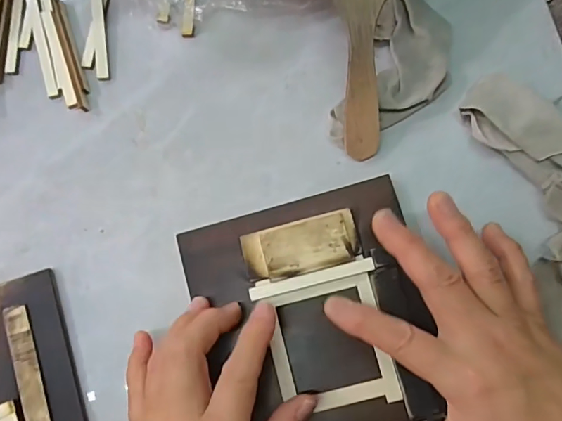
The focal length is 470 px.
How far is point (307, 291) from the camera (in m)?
0.28
